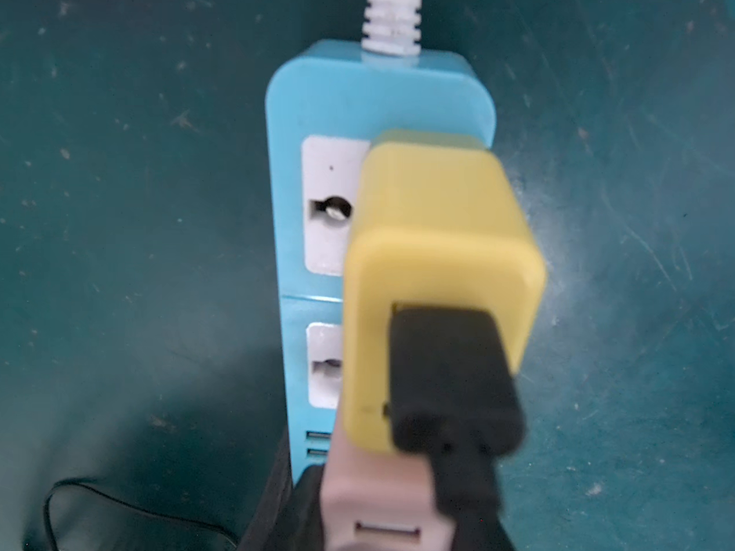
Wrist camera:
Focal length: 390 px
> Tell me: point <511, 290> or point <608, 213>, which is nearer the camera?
Point <511, 290>.
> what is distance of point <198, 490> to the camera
Roughly 8.7 inches.
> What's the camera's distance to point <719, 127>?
Roughly 4.4 inches.
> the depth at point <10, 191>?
Roughly 5.5 inches.
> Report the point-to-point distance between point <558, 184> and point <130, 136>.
Roughly 5.4 inches.
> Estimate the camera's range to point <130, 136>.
Roughly 5.0 inches.
